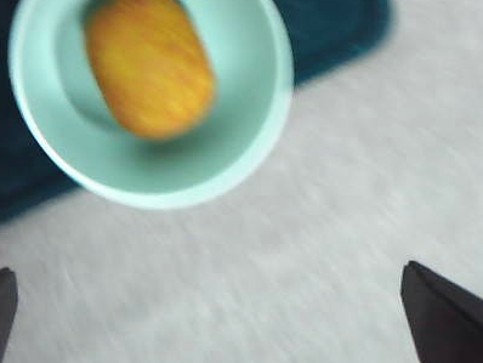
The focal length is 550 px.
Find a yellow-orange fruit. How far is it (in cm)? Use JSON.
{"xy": [151, 62], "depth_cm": 25.6}
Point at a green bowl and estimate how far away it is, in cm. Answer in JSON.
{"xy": [239, 153], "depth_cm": 26.2}
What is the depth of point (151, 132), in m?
0.266
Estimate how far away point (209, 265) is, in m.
0.313
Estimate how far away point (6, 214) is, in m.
0.286
